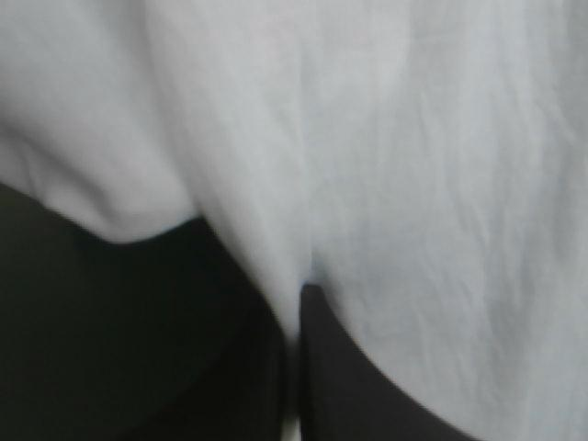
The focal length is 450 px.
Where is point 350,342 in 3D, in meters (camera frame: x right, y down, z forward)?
(0.011, 0.027, 0.086)

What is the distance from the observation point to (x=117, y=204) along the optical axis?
4.02 inches

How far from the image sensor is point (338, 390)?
0.071m

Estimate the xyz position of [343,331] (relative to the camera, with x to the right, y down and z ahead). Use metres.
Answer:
(0.010, 0.026, 0.090)

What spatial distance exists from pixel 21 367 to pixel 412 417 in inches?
4.13

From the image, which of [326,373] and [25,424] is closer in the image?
[326,373]

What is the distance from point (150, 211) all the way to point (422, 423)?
0.070 metres

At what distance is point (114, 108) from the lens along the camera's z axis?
10.0cm

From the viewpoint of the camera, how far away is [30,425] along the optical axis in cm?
12.7

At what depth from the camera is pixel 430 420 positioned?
6.3cm

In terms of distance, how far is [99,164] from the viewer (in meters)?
0.100

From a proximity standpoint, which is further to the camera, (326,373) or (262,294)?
(262,294)

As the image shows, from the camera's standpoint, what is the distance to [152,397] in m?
0.127

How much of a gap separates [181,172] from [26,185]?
3.5 cm

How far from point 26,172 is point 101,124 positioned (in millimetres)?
21

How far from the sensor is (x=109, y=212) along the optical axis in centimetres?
10.4

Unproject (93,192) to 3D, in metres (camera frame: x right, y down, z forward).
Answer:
(-0.044, -0.001, 0.103)

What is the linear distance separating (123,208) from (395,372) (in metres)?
0.086

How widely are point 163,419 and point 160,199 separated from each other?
0.170 ft

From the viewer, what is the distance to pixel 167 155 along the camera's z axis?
10.4cm
